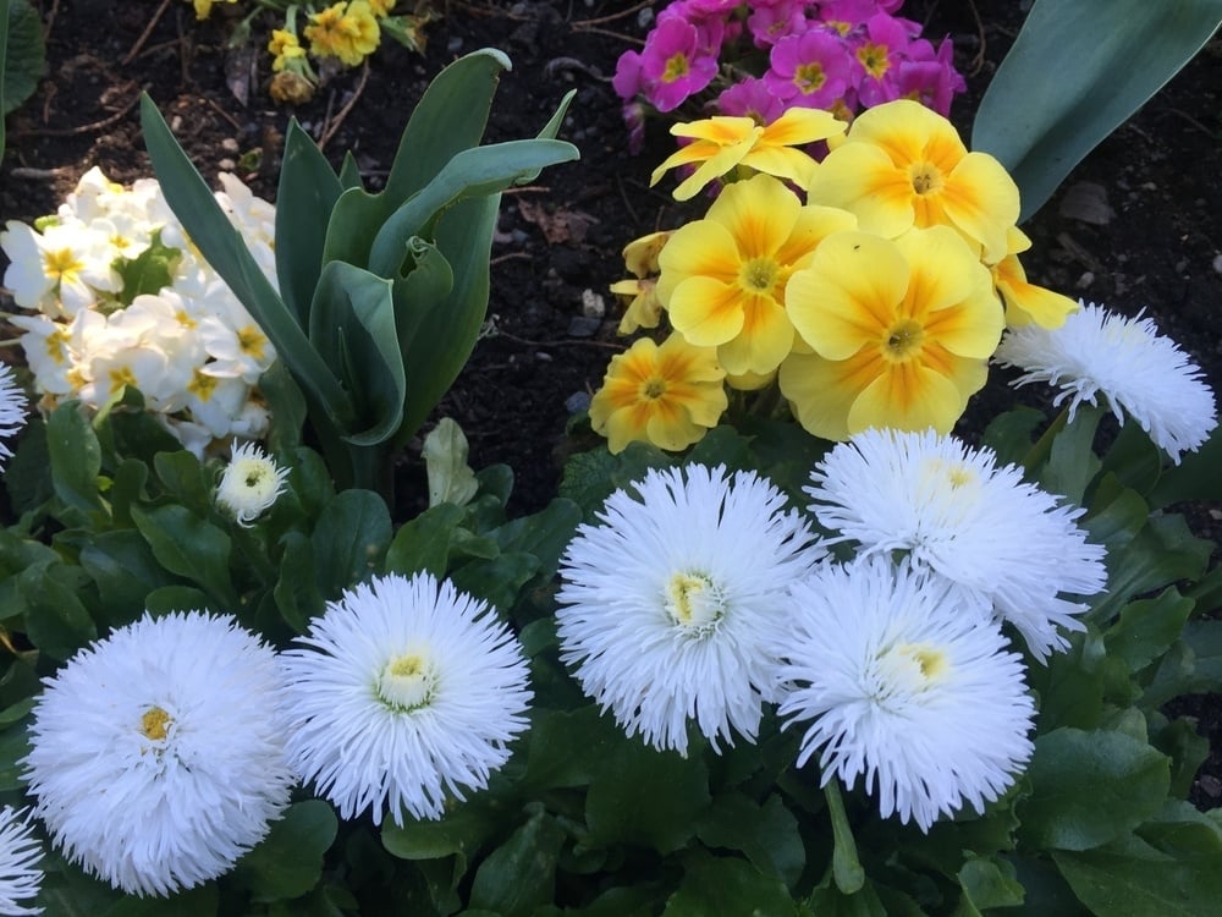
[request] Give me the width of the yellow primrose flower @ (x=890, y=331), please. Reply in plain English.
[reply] 1.9 inches or so.
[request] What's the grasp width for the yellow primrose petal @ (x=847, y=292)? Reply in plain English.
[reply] Probably around 0.9 inches.
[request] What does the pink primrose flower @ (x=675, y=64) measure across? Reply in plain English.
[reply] Somewhere near 1.1 inches.
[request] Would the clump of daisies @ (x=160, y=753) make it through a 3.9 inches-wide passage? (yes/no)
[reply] Yes
